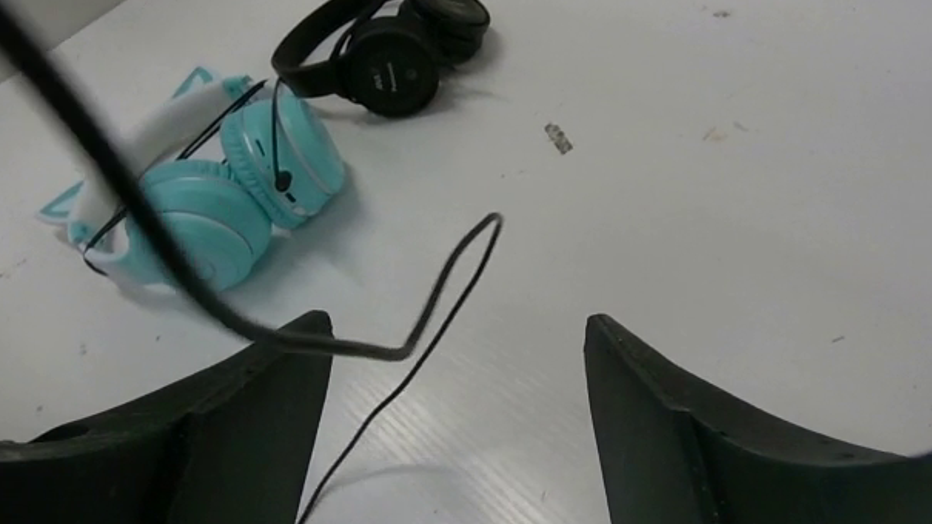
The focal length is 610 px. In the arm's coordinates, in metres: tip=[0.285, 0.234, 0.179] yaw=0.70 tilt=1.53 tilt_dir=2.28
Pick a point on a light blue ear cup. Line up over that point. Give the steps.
Light blue ear cup: at (305, 150)
Going straight down, the gripper lands at: (541, 507)
Gap right in the picture ≈ -0.121 m
Gap up in the picture ≈ 0.189 m
Picture right, in the arm's axes = (cos(yaw), sin(yaw)) = (cos(0.70), sin(0.70)) = (0.765, 0.644)
Picture up, in the arm's axes = (-sin(yaw), cos(yaw)) = (-0.644, 0.765)
Move = gap right × picture right + gap up × picture up = -0.121 × (0.765, 0.644) + 0.189 × (-0.644, 0.765) = (-0.214, 0.067) m
Target = tip + move = (0.285, 0.234) + (-0.214, 0.067) = (0.071, 0.301) m
Distance to move = √((-0.214)² + 0.067²) = 0.224 m
Lined up to begin with (within 0.02 m)? 0.224 ≥ 0.02, so no
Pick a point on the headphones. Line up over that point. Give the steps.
Headphones: at (384, 62)
Going straight down, the gripper lands at: (541, 507)
Gap right in the picture ≈ -0.086 m
Gap up in the picture ≈ 0.279 m
Picture right, in the arm's axes = (cos(yaw), sin(yaw)) = (cos(0.70), sin(0.70)) = (0.765, 0.644)
Picture up, in the arm's axes = (-sin(yaw), cos(yaw)) = (-0.644, 0.765)
Move = gap right × picture right + gap up × picture up = -0.086 × (0.765, 0.644) + 0.279 × (-0.644, 0.765) = (-0.245, 0.158) m
Target = tip + move = (0.285, 0.234) + (-0.245, 0.158) = (0.040, 0.392) m
Distance to move = √((-0.245)² + 0.158²) = 0.292 m
Lined up to begin with (within 0.02 m)? 0.292 ≥ 0.02, so no
